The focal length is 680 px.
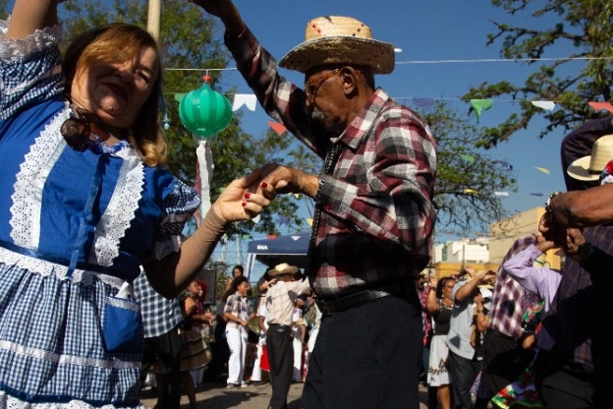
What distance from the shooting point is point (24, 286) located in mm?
1684

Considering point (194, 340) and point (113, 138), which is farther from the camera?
point (194, 340)

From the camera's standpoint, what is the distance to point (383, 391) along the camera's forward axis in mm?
2010

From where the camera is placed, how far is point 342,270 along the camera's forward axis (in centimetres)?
216

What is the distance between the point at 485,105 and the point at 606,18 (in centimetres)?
637

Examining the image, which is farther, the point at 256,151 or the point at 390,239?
the point at 256,151

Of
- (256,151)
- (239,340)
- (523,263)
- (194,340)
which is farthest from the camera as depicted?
(256,151)

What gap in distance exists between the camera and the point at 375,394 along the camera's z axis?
78.6 inches

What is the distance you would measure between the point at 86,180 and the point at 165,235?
32 centimetres

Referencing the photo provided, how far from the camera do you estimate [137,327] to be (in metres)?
1.82

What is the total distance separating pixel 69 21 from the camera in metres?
19.5

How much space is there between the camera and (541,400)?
137 inches

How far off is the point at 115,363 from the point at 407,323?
2.92 ft

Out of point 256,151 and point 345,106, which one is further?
point 256,151

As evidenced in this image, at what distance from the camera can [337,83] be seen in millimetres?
2354

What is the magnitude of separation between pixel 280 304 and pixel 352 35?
7.77m

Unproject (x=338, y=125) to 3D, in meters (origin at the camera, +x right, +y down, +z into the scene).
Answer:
(0.11, -0.27, 2.38)

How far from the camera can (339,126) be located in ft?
7.84

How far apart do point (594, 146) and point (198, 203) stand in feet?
7.09

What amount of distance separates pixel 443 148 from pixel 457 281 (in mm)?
12611

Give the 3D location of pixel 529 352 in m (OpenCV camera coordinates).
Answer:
(1.73, 1.15, 5.12)

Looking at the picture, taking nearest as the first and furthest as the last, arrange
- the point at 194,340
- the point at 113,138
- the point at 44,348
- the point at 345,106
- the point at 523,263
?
the point at 44,348 < the point at 113,138 < the point at 345,106 < the point at 523,263 < the point at 194,340

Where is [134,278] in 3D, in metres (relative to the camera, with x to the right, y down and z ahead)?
(-0.48, 0.21, 1.91)
